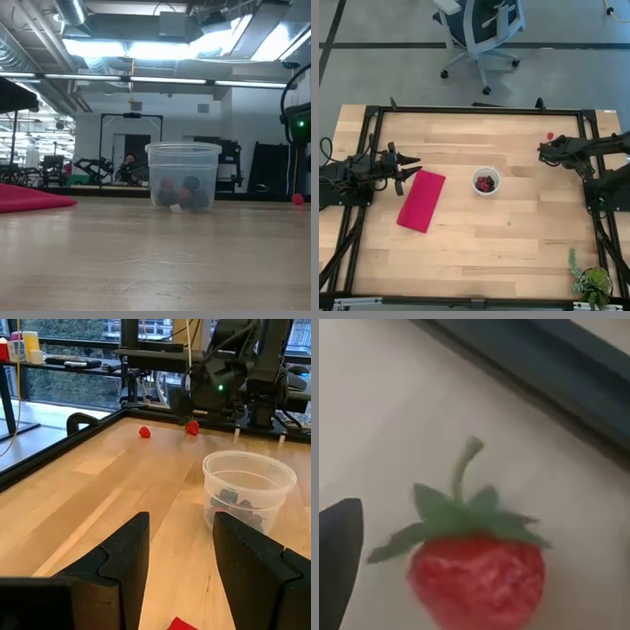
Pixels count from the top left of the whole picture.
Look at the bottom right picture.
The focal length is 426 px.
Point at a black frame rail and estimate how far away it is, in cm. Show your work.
Pixel: (597, 379)
Endpoints: (566, 411), (606, 343)
Size in pixels = sqrt((606 - 566)^2 + (411 - 343)^2) = 79 px
Physical size: about 2.4 cm
Depth = focal length * physical size / size in pixels = 426 * 2.4 / 79 = 12.9 cm
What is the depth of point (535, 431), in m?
0.14
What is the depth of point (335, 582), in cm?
8.5
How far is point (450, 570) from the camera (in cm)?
10.2
